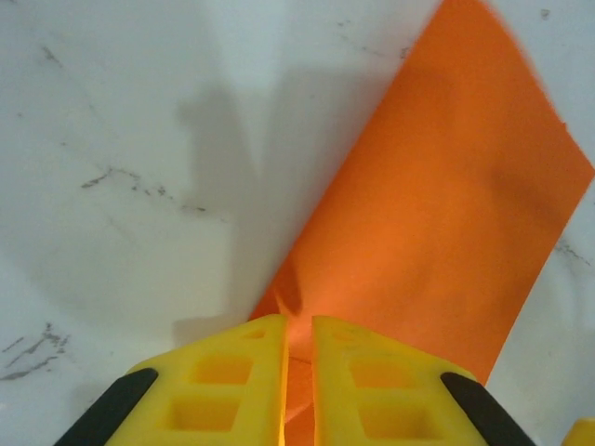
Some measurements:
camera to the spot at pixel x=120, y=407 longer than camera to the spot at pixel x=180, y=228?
No.
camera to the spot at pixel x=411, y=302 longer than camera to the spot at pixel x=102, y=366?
Yes.
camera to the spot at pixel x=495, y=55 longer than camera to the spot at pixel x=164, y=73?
Yes.
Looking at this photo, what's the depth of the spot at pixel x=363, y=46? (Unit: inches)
Approximately 3.5 inches.
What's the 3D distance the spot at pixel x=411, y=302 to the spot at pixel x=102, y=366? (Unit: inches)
Approximately 3.2 inches.
